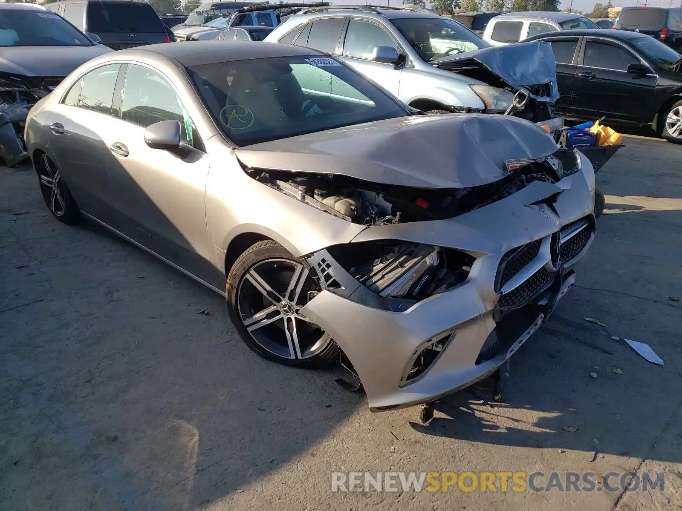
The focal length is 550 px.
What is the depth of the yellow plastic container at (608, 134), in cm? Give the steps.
Edges: (592, 126), (621, 144)
True size ~ 37.2 cm
Size in the image = sqrt((621 - 592)**2 + (144 - 126)**2) = 34 px
Depth = focal length * true size / size in the image = 550 * 37.2 / 34 = 601.8 cm
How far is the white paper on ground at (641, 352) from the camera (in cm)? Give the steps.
Edges: (627, 339), (662, 365)
True size ~ 26.7 cm
Size in the image = sqrt((662 - 627)**2 + (365 - 339)**2) = 44 px
Depth = focal length * true size / size in the image = 550 * 26.7 / 44 = 333.8 cm
